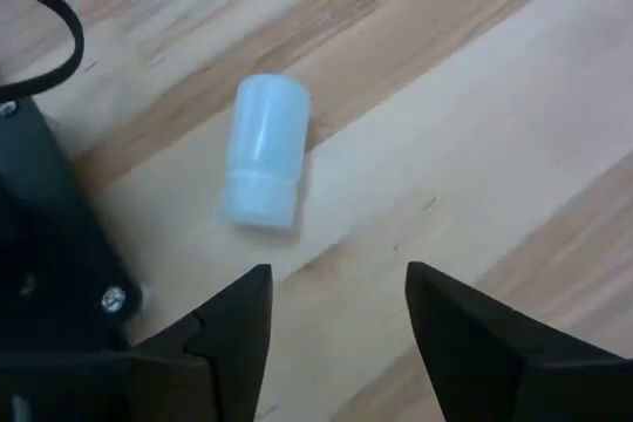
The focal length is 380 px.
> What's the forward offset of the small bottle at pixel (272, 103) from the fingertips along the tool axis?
roughly 7.7 cm
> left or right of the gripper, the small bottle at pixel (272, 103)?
left
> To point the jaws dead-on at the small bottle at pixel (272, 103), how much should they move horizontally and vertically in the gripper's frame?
2.4 cm left; 4.4 cm up
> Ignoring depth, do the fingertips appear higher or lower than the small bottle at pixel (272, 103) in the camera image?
lower
